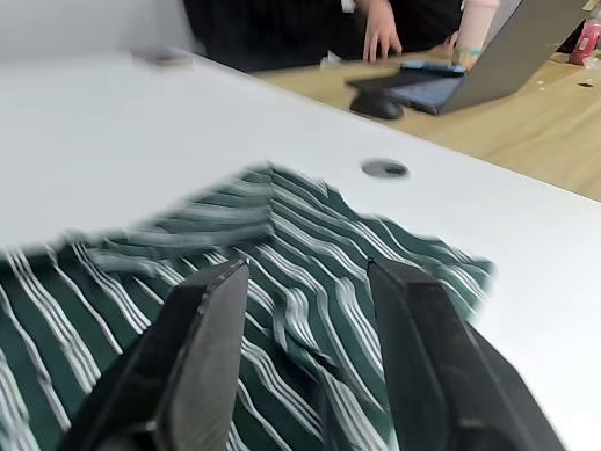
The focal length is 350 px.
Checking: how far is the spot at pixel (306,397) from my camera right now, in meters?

The camera is 0.181 m from the spot at pixel (306,397).

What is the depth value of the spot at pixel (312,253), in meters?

Close to 0.291 m.

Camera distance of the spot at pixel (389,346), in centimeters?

I'd say 7.4 cm.

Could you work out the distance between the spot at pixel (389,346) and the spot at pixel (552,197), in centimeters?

About 42.9 cm apart.

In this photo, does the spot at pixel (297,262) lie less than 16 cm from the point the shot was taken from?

nope

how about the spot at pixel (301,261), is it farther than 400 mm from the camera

nope

